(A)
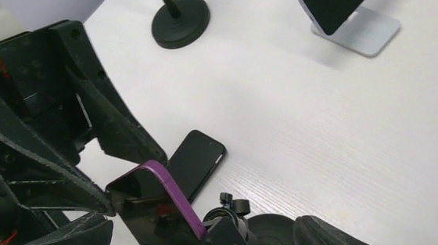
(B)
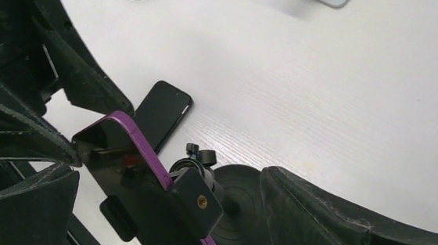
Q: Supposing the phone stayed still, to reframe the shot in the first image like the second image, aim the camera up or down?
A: down
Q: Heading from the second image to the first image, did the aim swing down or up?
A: up
